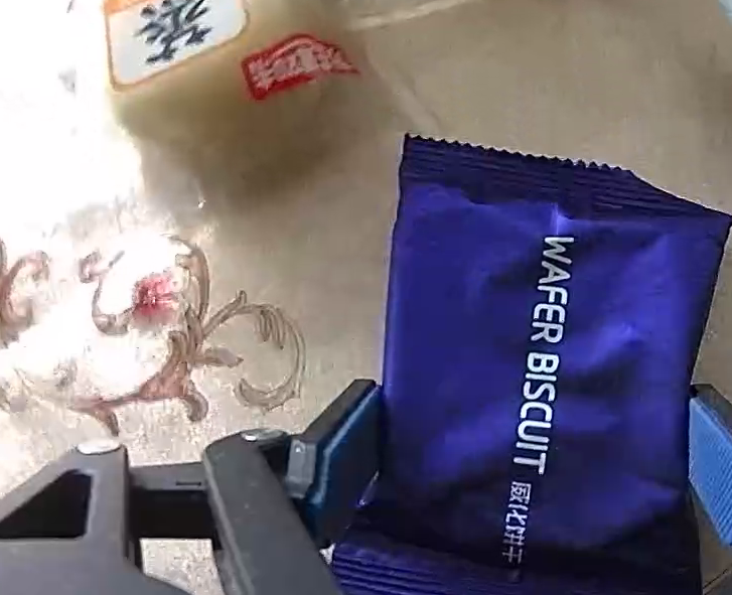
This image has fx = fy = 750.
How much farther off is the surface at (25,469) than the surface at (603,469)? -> 45 millimeters.
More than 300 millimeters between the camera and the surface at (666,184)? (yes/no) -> No.
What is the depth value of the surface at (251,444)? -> 110 millimeters.
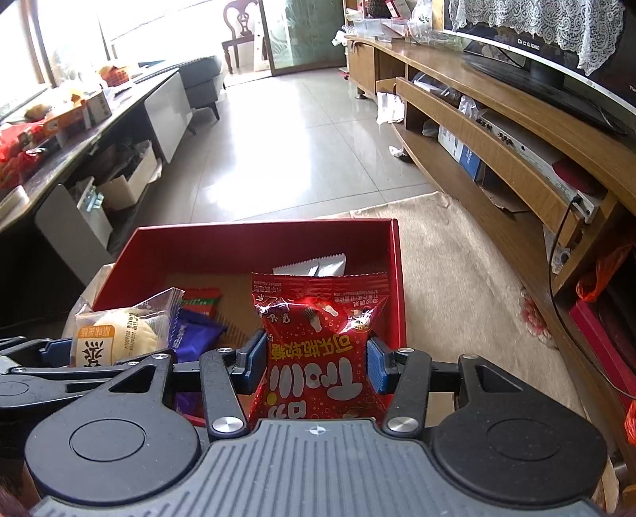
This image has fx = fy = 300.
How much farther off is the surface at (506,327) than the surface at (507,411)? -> 183 millimeters.
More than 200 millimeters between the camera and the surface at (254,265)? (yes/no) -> Yes.
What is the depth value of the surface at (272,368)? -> 123 millimeters.
